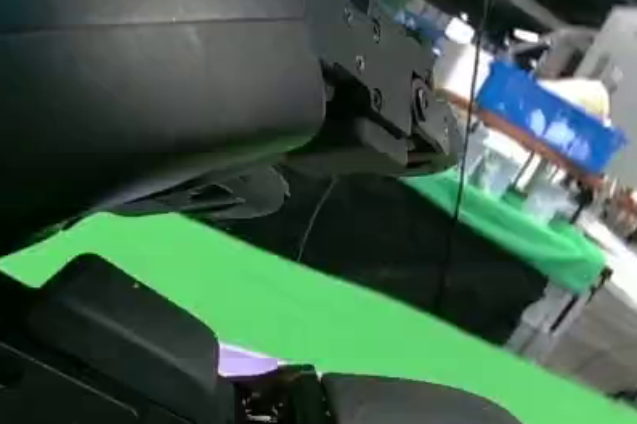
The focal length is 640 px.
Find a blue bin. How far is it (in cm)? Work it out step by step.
Location: (509, 93)
Endpoints: (486, 80), (611, 155)
Apparent size = √((611 - 486)² + (155 - 80)²) = 146 px
Actual size ≈ 22.2 cm
Distance from the camera = focal length · actual size / apparent size = 640 · 22.2 / 146 = 97.3 cm
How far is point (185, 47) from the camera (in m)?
0.067
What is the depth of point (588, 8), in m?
5.741
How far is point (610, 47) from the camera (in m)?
1.454
